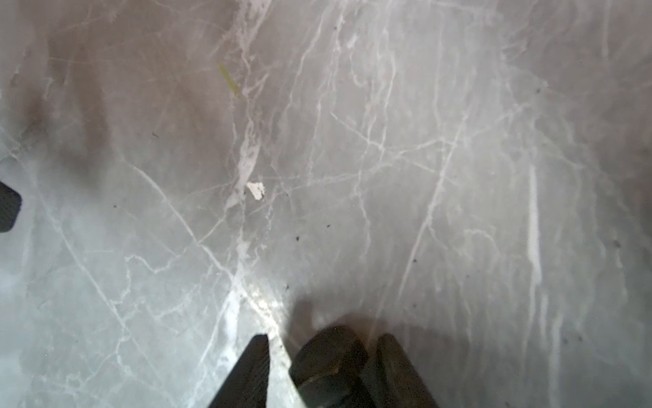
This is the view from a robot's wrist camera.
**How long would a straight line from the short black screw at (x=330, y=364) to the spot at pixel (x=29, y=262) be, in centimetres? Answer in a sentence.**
From the short black screw at (x=330, y=364) to the spot at pixel (x=29, y=262) it is 14.8 cm.

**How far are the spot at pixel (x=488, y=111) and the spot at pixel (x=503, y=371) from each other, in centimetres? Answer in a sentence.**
The segment joining the spot at pixel (x=488, y=111) and the spot at pixel (x=503, y=371) has a length of 7.4 cm.

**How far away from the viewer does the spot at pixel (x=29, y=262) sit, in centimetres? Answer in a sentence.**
From where the picture was taken, the spot at pixel (x=29, y=262) is about 13.9 cm away.

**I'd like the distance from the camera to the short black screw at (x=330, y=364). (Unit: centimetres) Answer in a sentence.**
The camera's distance to the short black screw at (x=330, y=364) comes out to 8.7 cm.

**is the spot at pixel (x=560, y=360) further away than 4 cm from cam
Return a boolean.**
true

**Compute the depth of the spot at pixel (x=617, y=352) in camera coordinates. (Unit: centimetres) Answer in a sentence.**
The distance from the camera to the spot at pixel (x=617, y=352) is 8.8 cm.

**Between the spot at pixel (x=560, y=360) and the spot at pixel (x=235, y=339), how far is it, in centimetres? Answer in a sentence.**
Measured in 3D, the distance from the spot at pixel (x=235, y=339) to the spot at pixel (x=560, y=360) is 10.3 cm.

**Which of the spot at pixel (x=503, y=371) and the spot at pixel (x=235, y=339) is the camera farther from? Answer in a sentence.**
Between the spot at pixel (x=503, y=371) and the spot at pixel (x=235, y=339), the object deeper in the scene is the spot at pixel (x=235, y=339).

